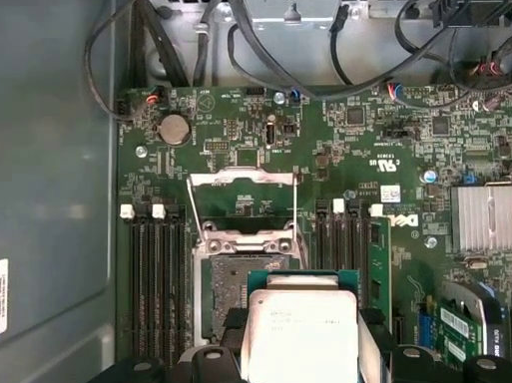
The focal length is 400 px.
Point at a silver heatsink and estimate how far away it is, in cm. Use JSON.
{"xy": [488, 214], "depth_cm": 25.3}
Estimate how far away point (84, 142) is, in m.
0.23
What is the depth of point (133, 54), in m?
0.29
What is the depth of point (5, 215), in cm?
16.4
